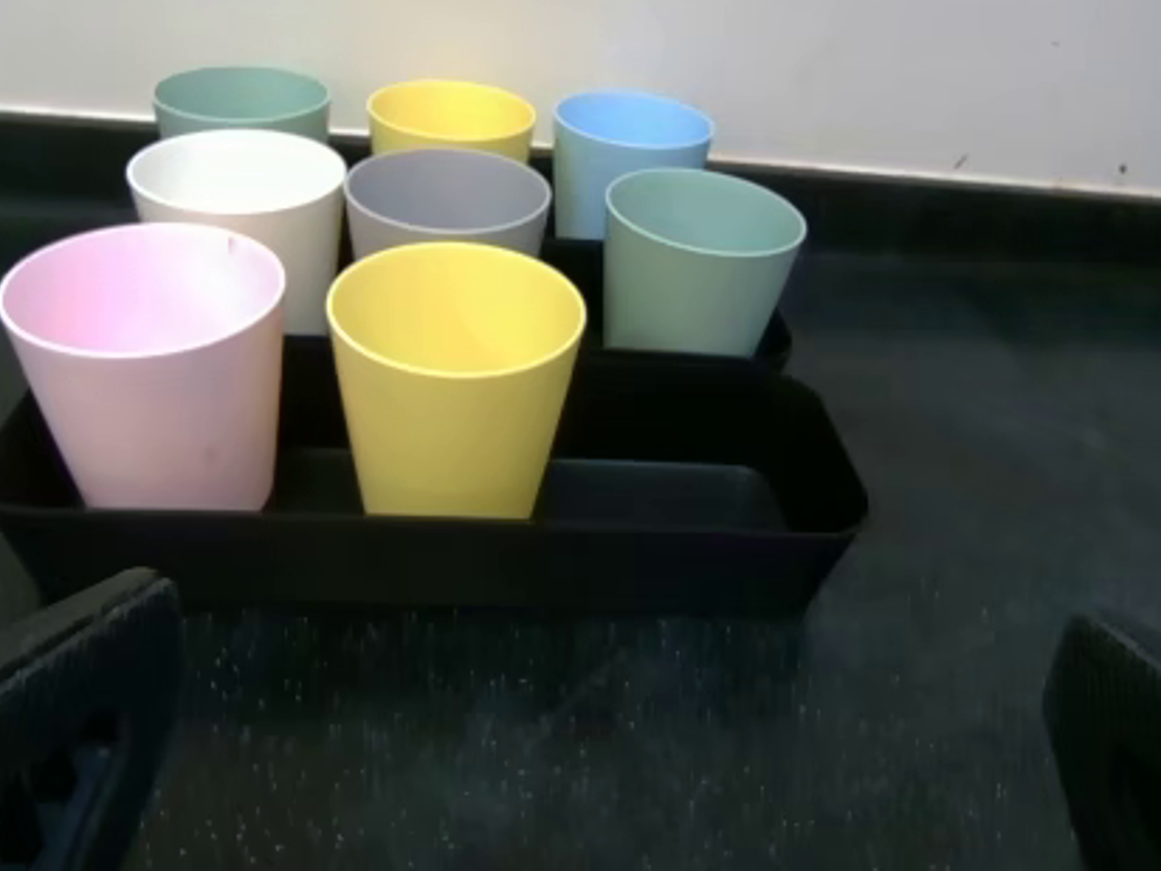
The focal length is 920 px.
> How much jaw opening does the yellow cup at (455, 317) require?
about 6.4 centimeters
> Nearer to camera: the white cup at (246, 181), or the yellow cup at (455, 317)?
the yellow cup
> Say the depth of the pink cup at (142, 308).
about 29.7 centimeters
